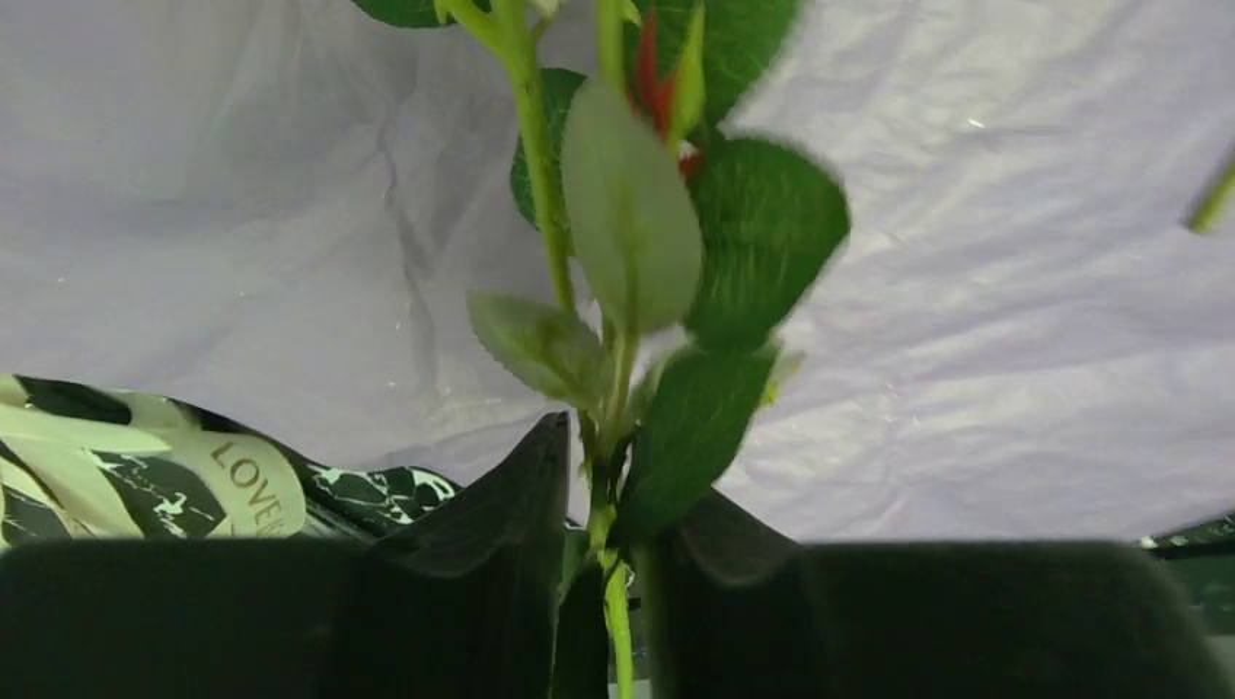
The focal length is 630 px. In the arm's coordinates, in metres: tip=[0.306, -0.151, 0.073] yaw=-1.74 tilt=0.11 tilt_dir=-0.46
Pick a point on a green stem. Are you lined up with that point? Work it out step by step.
Green stem: pixel (1210, 222)
Going straight down, the gripper lands at: (593, 303)
Error right in the image ≈ 0.166 m
Error up in the image ≈ 0.025 m
Image right, in the arm's axes = (cos(yaw), sin(yaw)) = (cos(-1.74), sin(-1.74)) = (-0.168, -0.986)
Image up, in the arm's axes = (-sin(yaw), cos(yaw)) = (0.986, -0.168)
Move = error right × image right + error up × image up = 0.166 × (-0.168, -0.986) + 0.025 × (0.986, -0.168) = (-0.003, -0.168) m
Goal = tip + move = (0.306, -0.151) + (-0.003, -0.168) = (0.303, -0.319) m
Distance to move = √((-0.003)² + (-0.168)²) = 0.168 m
Lined up (within 0.02 m)? 0.168 ≥ 0.02, so no
